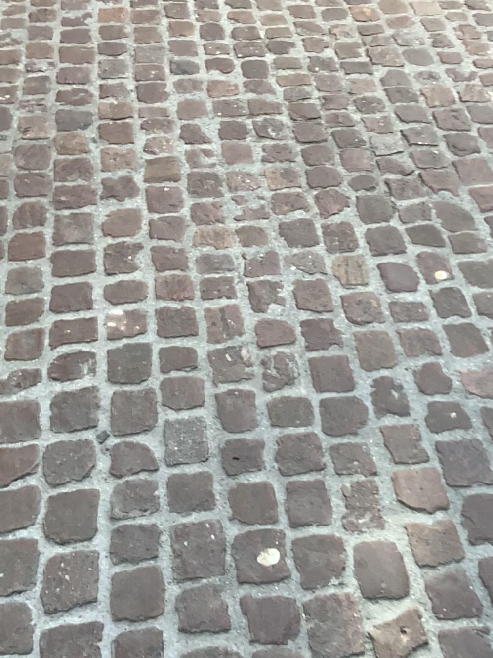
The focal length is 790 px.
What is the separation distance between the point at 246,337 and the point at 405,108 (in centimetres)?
101

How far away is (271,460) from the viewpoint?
155cm

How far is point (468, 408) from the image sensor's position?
1630 millimetres

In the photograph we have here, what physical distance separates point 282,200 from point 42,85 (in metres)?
0.82

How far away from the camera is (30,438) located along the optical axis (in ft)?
5.19

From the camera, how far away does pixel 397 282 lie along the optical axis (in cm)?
186

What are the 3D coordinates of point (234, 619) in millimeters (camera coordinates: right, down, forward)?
(-19, 490, 1351)

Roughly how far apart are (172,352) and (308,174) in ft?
2.26

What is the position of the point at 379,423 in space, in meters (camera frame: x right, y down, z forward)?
(0.27, 0.19, 1.60)

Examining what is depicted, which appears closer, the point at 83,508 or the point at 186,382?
the point at 83,508

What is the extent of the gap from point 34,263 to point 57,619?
84 cm

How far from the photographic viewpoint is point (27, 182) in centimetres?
204

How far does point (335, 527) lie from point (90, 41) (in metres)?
1.74

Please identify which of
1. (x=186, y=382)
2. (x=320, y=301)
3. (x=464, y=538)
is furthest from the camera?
(x=320, y=301)

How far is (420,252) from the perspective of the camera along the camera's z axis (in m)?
1.93

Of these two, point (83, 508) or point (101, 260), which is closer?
point (83, 508)

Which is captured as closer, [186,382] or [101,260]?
[186,382]

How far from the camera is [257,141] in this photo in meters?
2.19

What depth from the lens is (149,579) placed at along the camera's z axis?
1396 mm

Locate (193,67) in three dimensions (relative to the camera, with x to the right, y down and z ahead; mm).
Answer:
(-160, -799, 2413)

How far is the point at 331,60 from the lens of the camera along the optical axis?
2.49 metres

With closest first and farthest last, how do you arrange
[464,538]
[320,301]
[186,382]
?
1. [464,538]
2. [186,382]
3. [320,301]

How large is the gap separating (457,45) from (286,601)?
1.96 metres
